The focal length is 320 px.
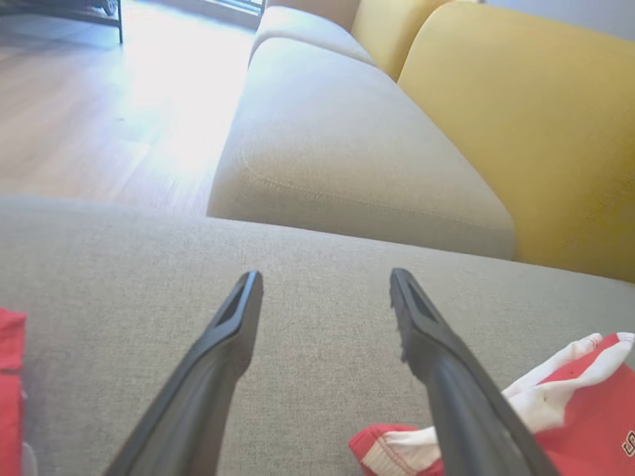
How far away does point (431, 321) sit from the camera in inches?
3.15

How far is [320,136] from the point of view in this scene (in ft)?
1.954

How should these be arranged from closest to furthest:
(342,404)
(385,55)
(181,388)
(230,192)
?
(181,388), (342,404), (230,192), (385,55)

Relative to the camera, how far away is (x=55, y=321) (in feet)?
0.657

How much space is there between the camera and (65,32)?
173.8cm

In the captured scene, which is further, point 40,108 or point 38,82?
point 38,82

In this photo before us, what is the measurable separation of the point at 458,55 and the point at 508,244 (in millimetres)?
711

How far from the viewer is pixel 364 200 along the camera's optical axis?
522 mm

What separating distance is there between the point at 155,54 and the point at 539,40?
189.4 centimetres

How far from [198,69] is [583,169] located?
74.96 inches

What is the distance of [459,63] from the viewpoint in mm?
1000

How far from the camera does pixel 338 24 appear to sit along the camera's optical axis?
2.371 m

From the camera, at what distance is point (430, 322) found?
79 mm

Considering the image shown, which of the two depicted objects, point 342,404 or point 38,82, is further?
point 38,82

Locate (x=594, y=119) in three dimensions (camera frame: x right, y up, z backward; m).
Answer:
(0.492, 0.212, -0.555)

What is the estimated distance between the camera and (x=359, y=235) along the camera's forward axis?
1.717ft

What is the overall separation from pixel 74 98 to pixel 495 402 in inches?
62.38

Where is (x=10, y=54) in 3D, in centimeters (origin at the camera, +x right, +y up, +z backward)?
(-129.7, 77.8, -135.0)

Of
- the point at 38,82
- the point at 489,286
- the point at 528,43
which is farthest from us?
the point at 38,82

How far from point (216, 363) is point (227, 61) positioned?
243.9 centimetres

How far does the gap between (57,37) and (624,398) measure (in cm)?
240.9

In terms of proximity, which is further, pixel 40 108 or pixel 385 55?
pixel 385 55

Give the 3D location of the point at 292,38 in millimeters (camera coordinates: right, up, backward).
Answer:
(-106, 873, -1438)
